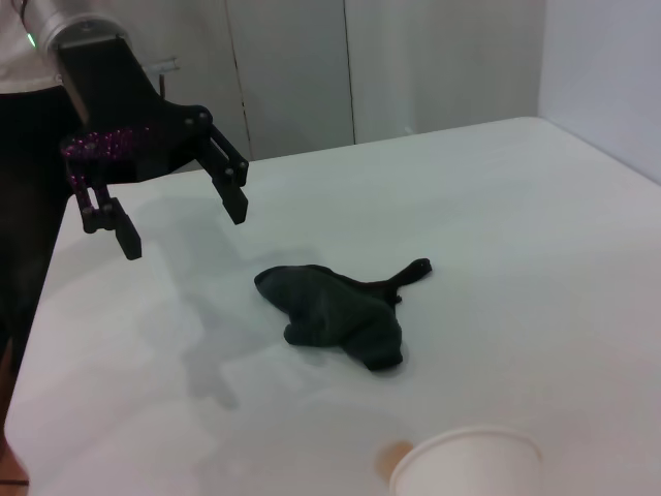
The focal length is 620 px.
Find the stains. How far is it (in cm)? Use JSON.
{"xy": [390, 456], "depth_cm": 36.4}
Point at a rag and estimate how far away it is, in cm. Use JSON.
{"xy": [337, 310], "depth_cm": 43.2}
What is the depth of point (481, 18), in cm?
105.4
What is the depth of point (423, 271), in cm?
51.7
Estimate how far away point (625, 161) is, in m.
0.66
